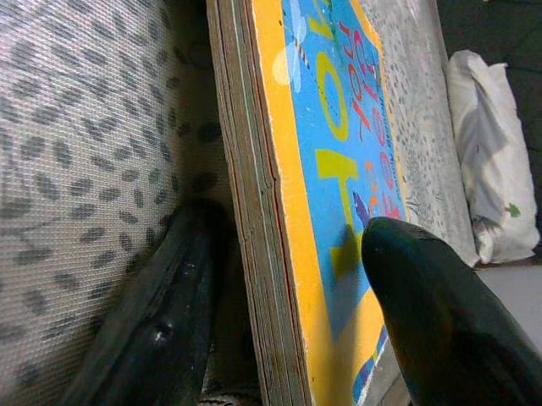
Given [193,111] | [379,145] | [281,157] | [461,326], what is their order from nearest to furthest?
[461,326] → [281,157] → [193,111] → [379,145]

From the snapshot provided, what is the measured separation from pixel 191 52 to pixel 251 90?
0.124 ft

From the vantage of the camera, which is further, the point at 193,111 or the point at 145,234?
the point at 193,111

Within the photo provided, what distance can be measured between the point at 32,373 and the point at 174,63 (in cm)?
8.2

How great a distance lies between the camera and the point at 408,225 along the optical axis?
0.092 metres

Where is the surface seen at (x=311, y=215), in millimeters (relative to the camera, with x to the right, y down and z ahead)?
(9, 3, 90)

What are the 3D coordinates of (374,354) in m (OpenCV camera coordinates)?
(0.033, 0.052, 0.116)

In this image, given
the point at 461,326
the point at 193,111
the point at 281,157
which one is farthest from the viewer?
the point at 193,111

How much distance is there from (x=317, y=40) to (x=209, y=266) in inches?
3.71

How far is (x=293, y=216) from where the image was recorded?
8.1 centimetres

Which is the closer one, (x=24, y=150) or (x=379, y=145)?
(x=24, y=150)

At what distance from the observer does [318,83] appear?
117 millimetres

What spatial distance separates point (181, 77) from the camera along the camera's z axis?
3.96 inches

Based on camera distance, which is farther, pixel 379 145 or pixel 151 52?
pixel 379 145

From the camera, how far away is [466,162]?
93.6 centimetres

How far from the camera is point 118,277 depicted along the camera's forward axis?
7.6 centimetres

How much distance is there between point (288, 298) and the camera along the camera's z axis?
75 mm

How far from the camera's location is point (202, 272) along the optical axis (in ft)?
0.250

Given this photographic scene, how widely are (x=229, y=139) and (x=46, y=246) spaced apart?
4.4 centimetres

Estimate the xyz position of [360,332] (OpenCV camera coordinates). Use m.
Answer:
(0.026, 0.041, 0.108)

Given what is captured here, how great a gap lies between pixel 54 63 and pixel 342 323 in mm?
94

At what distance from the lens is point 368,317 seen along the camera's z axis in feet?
0.381

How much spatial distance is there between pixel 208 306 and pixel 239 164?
0.034 metres
